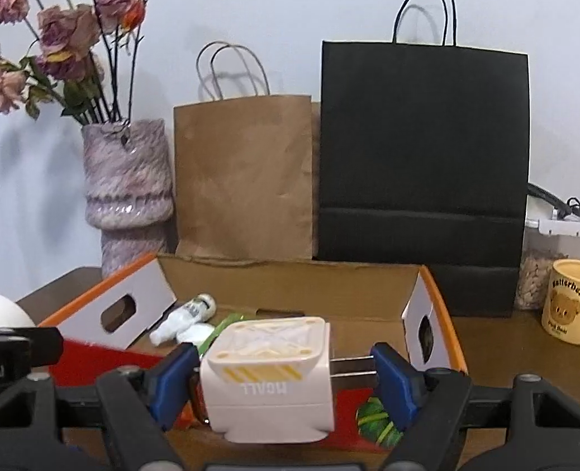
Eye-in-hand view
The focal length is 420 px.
**Say the depth of the white plug adapter near (267, 380).**
0.115 metres

**Taking depth into account, what's the distance between the white plug adapter near (267, 380) and the surface at (551, 44)?**
0.632 metres

**Quick check: how far is the surface at (207, 253) from the surface at (329, 19)?**
0.380 metres

**What's the front-to-back distance from the surface at (435, 226) to the surface at (207, 253), relative to the camera?**
0.114 metres

